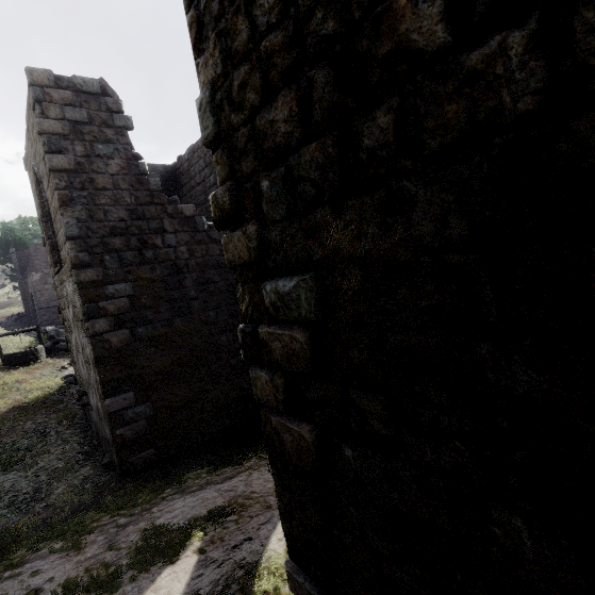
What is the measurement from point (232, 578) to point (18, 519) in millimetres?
5645

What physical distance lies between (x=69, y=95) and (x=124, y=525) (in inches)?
396

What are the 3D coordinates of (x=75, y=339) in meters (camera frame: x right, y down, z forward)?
(-7.22, 1.34, 10.76)

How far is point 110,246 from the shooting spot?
8.87m

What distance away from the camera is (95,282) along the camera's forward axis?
8.61 metres

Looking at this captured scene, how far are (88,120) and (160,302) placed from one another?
199 inches

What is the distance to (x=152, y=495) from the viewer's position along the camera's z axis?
7706mm

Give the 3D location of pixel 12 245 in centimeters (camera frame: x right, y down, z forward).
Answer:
(-4462, -812, 5160)

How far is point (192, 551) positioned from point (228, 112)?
22.2 feet

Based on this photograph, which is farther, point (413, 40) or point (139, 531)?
point (139, 531)

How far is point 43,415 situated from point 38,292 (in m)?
26.3

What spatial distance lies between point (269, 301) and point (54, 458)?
11.7 meters

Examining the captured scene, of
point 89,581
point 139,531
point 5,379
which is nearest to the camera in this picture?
point 89,581

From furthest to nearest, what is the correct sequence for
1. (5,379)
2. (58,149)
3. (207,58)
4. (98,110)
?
1. (5,379)
2. (98,110)
3. (58,149)
4. (207,58)

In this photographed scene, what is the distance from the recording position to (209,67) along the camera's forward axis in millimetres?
2957

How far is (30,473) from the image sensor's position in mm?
9510

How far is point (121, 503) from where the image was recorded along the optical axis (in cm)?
734

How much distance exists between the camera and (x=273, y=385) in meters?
3.01

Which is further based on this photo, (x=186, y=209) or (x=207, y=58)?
(x=186, y=209)

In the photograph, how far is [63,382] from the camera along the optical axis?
16647 millimetres

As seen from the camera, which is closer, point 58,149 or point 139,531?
point 139,531

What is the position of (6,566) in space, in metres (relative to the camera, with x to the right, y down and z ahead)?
(-5.06, 4.68, 5.72)

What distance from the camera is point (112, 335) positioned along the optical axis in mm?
8756
